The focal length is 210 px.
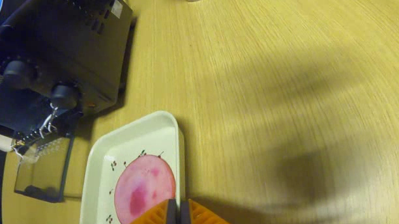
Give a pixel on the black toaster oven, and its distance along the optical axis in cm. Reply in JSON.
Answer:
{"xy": [67, 44], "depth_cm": 19.8}

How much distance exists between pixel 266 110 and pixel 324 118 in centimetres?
5.0

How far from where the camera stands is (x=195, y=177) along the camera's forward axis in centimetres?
18.0

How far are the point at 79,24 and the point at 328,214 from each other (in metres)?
0.340

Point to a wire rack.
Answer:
[49, 122]

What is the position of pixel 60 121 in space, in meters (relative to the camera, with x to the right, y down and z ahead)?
(-0.196, 0.014, 0.259)

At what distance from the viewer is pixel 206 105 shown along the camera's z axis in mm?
208

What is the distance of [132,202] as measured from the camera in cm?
17.5

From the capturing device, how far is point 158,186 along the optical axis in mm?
169

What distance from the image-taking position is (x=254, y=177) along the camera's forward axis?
0.510ft

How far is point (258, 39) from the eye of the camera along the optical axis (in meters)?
0.209

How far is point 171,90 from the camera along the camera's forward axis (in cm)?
24.1

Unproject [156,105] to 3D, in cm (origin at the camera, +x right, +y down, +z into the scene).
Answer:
(-4.9, -0.9, 24.3)

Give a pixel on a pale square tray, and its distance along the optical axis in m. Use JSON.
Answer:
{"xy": [110, 160], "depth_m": 0.231}

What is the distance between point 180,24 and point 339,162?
0.279 m

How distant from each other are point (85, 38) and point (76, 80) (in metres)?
0.070

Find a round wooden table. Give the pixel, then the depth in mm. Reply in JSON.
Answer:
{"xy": [309, 90], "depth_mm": 162}

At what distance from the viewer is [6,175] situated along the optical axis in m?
0.517

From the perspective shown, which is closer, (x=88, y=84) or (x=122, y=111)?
(x=88, y=84)

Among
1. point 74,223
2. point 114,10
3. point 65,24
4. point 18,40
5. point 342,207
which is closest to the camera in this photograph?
point 342,207

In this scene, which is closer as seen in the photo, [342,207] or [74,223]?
[342,207]
